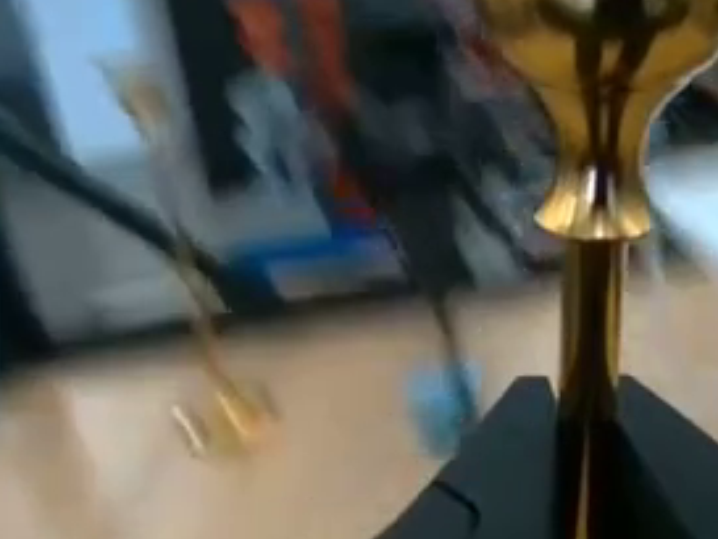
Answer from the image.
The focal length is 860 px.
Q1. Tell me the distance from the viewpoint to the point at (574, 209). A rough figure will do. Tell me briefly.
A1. Approximately 8 centimeters.

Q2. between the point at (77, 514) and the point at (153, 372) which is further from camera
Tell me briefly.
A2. The point at (153, 372).

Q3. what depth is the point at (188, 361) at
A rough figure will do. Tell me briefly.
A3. Looks like 84 centimeters.

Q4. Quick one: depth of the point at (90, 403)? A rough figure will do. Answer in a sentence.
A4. It's about 78 centimeters away.

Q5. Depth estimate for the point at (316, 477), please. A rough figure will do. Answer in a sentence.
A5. That's 56 centimeters.

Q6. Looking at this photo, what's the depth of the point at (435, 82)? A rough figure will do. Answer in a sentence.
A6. I'd estimate 54 centimeters.

